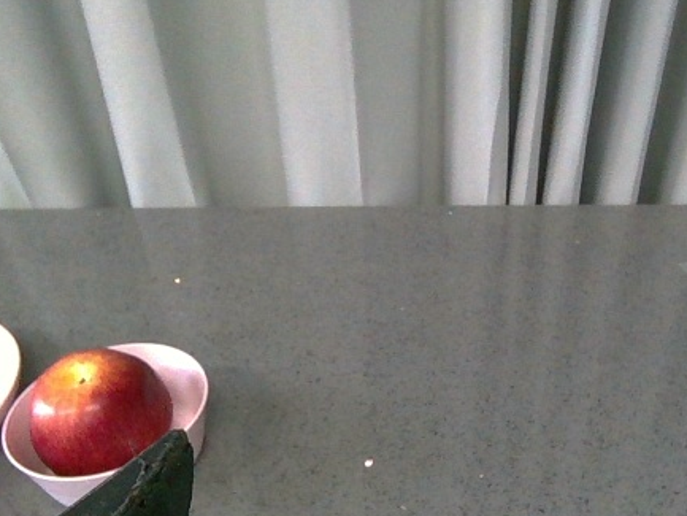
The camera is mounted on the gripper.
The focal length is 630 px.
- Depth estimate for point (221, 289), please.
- 600mm
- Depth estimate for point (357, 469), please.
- 393mm
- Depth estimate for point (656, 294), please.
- 556mm
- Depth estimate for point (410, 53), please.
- 660mm
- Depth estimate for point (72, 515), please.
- 78mm
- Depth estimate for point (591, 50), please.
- 614mm
